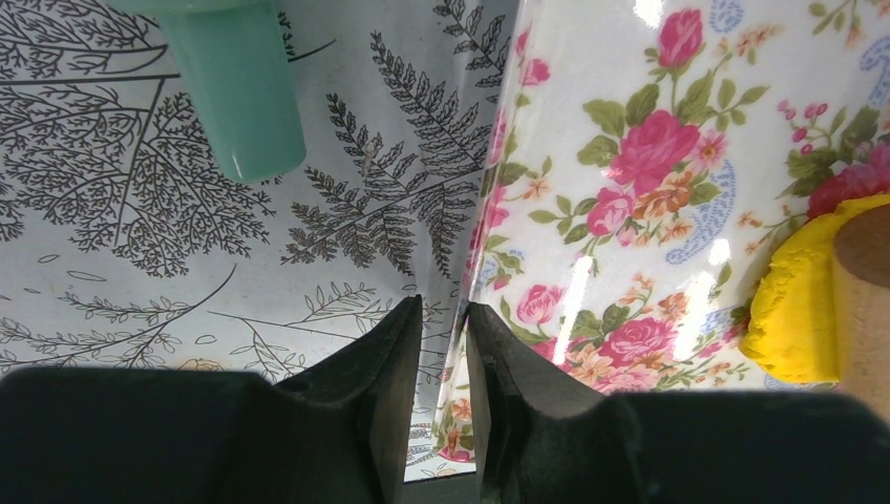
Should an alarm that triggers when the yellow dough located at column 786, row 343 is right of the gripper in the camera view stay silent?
no

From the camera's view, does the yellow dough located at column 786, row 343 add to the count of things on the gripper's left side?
no

